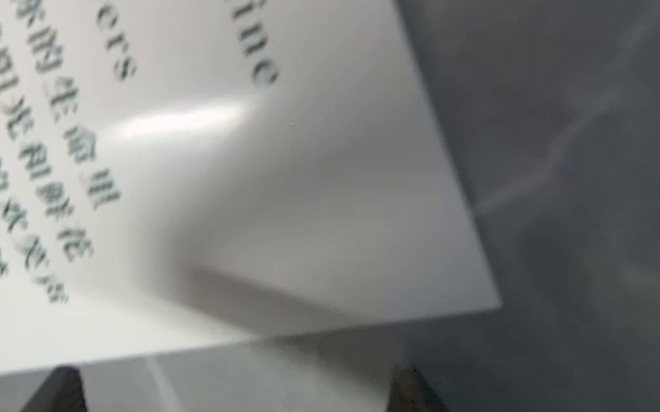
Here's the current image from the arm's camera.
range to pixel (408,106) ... 3.6 inches.
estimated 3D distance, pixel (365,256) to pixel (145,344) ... 2.1 inches.
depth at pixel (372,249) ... 4.1 inches.
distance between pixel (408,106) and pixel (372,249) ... 1.0 inches.
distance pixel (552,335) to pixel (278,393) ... 2.0 inches.
